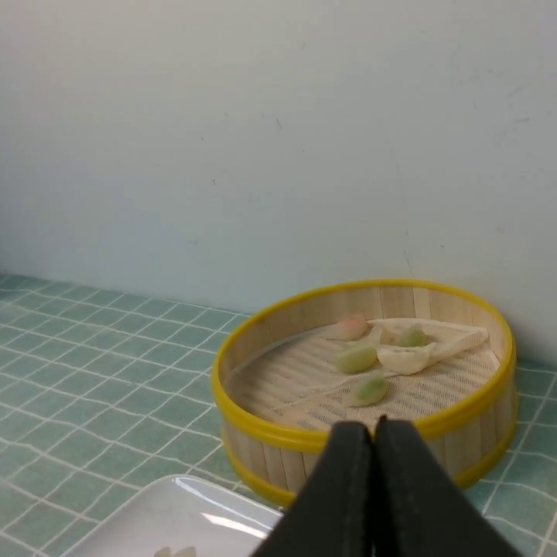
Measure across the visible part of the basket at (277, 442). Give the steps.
Physical size: about 23.7 cm
Edges: (218, 405), (513, 373)
Apparent size = sqrt((513 - 218)^2 + (405 - 373)^2) = 297 px
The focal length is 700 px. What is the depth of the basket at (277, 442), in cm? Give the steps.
Depth = focal length * physical size / apparent size = 700 * 23.7 / 297 = 55.9 cm
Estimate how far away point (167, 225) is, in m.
0.886
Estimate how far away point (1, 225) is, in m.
1.086
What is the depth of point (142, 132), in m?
0.839
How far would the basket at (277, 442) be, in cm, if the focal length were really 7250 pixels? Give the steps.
Depth = focal length * physical size / apparent size = 7250 * 23.7 / 297 = 578.5 cm
